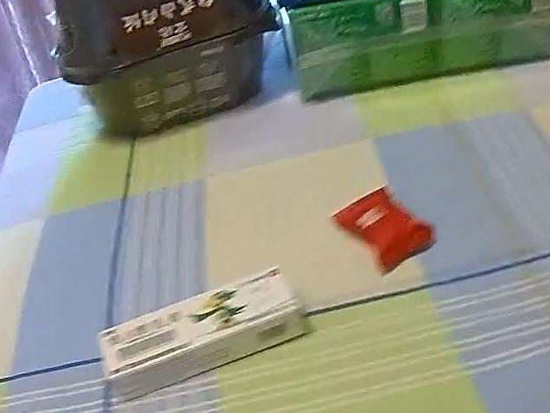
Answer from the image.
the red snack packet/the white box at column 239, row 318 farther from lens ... the red snack packet
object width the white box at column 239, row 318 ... 4.5 cm
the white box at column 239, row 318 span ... 12.5 cm
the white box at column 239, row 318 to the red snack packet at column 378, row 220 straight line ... 12.2 cm
